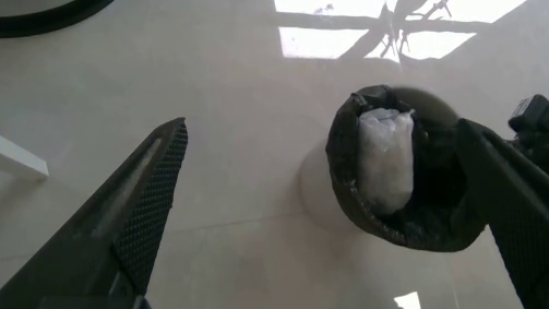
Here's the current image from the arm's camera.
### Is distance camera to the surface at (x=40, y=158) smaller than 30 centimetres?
No.

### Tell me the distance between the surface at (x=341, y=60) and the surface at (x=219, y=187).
39.9 centimetres.

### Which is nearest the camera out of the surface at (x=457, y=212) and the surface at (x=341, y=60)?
The surface at (x=457, y=212).

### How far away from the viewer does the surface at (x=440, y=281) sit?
76.6 centimetres.

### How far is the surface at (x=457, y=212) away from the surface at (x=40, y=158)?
68.8 centimetres.

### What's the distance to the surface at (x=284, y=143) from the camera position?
74.1 centimetres.

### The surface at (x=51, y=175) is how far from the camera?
63.5 centimetres.

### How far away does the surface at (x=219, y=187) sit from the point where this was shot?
69.4 centimetres.

